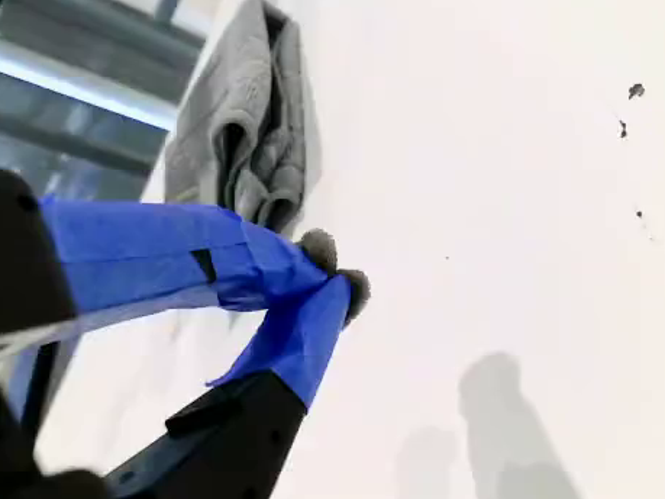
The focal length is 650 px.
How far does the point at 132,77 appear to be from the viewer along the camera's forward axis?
2.69 meters

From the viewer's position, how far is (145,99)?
2.70 m

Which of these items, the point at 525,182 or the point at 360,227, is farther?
the point at 360,227

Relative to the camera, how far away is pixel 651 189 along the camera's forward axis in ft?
0.39

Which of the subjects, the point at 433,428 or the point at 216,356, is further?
the point at 216,356

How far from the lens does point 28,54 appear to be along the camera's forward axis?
8.259 ft

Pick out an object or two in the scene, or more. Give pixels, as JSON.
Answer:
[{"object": "folded towel", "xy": [242, 118]}]

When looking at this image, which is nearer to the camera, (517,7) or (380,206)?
(517,7)

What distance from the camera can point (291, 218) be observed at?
276 mm

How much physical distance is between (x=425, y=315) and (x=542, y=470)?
0.185ft

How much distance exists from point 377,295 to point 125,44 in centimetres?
278.2

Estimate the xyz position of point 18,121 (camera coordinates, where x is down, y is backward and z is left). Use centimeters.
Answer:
(-48.9, -258.7, 118.6)

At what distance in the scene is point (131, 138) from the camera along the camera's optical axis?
108.64 inches

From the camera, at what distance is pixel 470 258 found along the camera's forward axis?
0.17 meters

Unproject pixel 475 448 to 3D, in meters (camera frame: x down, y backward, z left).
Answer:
(0.044, -0.146, -0.032)

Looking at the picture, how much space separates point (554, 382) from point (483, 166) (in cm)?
6.2

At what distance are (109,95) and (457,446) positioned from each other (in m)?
2.74

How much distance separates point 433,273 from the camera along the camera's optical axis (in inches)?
6.95
